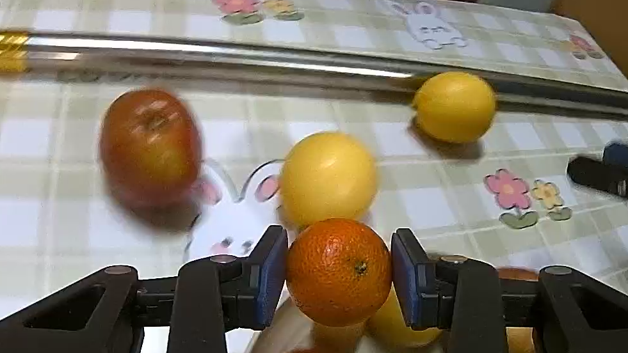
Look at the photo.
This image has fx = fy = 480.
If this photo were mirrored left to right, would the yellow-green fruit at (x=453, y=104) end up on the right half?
no
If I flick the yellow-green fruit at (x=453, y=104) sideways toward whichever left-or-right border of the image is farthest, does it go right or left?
left
